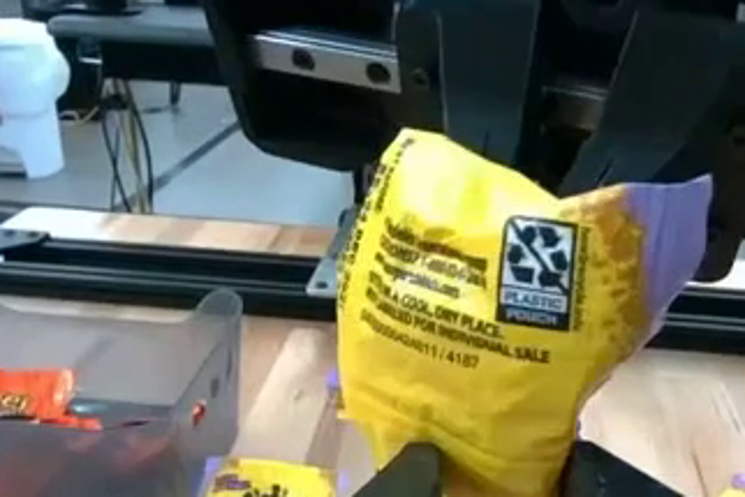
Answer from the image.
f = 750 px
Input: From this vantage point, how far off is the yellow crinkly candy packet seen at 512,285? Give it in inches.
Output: 3.7
